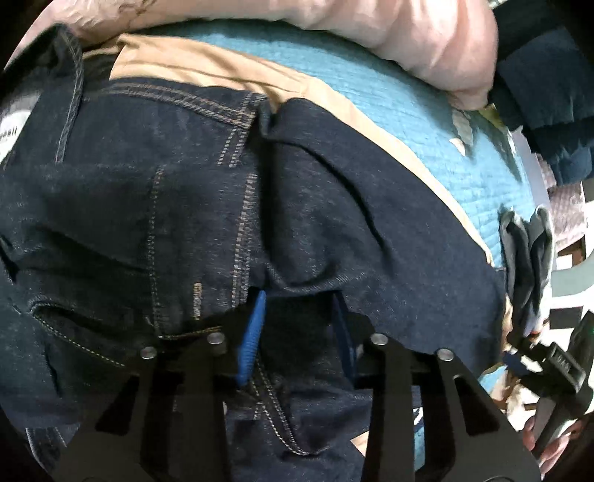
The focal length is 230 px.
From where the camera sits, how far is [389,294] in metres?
0.125

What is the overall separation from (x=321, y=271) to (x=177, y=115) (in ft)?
0.394

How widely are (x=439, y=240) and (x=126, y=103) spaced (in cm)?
23.3

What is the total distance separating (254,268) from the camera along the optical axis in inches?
4.19

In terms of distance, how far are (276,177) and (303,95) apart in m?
0.067

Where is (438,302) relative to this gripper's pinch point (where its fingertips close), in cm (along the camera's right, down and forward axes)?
(10.5, 1.0, 1.3)

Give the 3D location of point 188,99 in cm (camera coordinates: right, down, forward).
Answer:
(-6.6, -8.6, 10.7)

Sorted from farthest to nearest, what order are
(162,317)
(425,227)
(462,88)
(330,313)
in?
(462,88)
(425,227)
(330,313)
(162,317)

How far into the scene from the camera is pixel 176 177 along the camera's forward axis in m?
0.094

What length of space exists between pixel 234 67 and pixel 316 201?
10.7 cm

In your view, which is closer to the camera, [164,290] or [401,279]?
[164,290]

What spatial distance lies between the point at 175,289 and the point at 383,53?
11.79 inches

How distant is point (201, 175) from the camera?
97 mm

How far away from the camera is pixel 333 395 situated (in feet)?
0.345

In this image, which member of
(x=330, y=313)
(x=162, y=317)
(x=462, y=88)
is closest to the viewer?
(x=162, y=317)

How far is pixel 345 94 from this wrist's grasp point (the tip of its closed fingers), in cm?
17.7

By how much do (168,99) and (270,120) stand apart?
2.66 inches

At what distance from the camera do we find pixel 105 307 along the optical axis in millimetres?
79

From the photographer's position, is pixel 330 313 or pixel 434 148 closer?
pixel 330 313

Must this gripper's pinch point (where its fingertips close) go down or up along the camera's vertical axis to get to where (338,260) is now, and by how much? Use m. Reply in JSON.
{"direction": "up", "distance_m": 0.026}

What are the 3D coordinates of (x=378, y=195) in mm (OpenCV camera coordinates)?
(45, -26, 121)

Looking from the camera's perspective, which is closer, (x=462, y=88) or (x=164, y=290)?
(x=164, y=290)

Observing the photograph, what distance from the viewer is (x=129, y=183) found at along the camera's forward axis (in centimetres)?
8.8

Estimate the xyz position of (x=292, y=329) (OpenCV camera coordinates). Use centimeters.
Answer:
(-0.3, 4.4, 11.0)

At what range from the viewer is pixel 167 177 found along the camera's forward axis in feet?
0.305

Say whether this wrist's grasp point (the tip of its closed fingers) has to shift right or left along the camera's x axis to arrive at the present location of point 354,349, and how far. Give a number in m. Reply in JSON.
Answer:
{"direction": "right", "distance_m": 0.020}

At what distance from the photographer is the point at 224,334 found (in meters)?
0.077
